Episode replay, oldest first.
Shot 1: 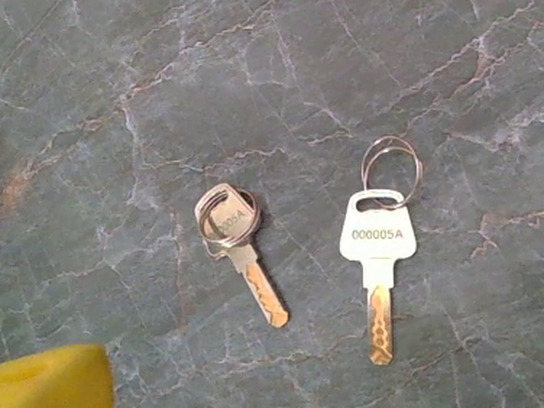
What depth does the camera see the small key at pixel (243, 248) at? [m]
The small key at pixel (243, 248) appears at a camera distance of 0.196m.
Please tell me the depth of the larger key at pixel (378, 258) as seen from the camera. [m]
The photo places the larger key at pixel (378, 258) at a depth of 0.174m.
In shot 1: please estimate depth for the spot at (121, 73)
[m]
The spot at (121, 73) sits 0.236m from the camera.
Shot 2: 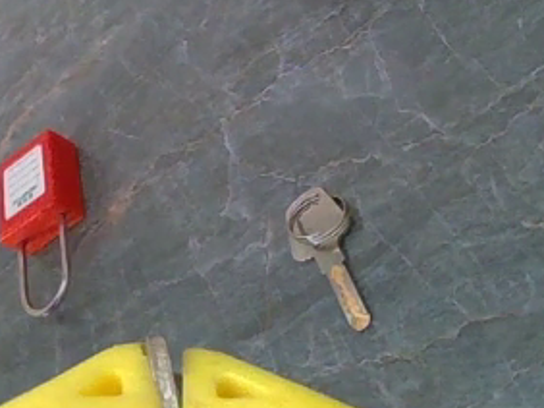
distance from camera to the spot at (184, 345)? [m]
The estimated depth of the spot at (184, 345) from the camera is 0.282m.
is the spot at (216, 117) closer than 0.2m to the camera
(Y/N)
N
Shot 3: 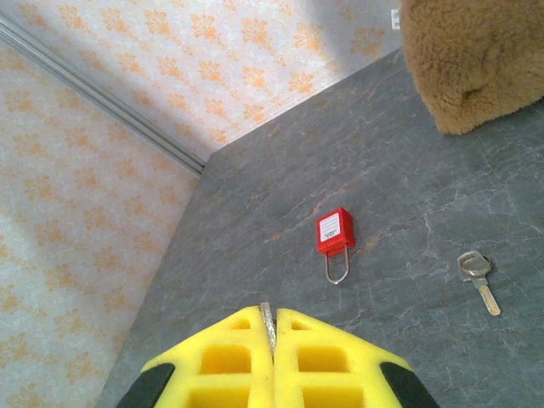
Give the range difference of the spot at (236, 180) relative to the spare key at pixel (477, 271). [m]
The front-to-back separation from the spare key at pixel (477, 271) back to the spot at (236, 180) is 0.434m.
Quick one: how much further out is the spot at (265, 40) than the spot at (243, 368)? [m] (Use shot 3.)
The depth offset of the spot at (265, 40) relative to the spot at (243, 368) is 0.502m.
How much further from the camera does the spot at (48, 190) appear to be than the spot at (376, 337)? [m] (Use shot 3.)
Along the depth axis, the spot at (48, 190) lies beyond the spot at (376, 337) by 0.399m.
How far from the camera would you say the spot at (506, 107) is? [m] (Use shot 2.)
The estimated depth of the spot at (506, 107) from the camera is 0.247m.
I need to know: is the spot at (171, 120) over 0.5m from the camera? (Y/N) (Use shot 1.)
N
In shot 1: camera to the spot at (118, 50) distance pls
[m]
The spot at (118, 50) is at a depth of 0.238m.
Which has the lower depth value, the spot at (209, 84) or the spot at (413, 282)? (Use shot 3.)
Of the spot at (209, 84) and the spot at (413, 282), the one in front from the camera's view is the spot at (413, 282).
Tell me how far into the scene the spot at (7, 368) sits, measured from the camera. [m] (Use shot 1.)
The estimated depth of the spot at (7, 368) from the camera is 0.090m.
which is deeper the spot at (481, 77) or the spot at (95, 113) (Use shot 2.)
Measured from the camera, the farther of the spot at (481, 77) and the spot at (95, 113) is the spot at (95, 113).
